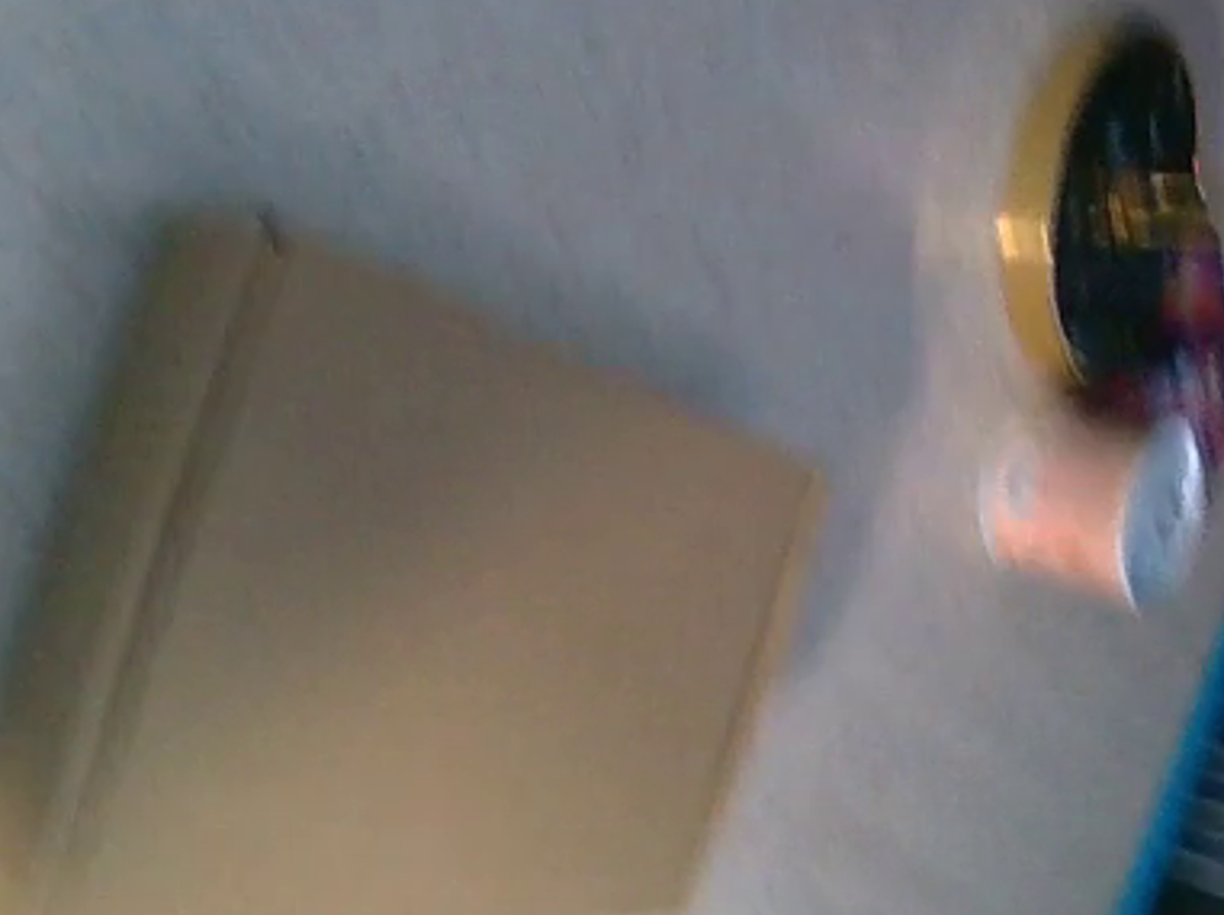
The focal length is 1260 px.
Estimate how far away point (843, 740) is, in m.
0.489
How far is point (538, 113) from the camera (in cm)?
32.3
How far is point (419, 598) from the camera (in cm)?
26.9
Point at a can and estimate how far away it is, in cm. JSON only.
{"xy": [1093, 505], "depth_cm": 50.0}
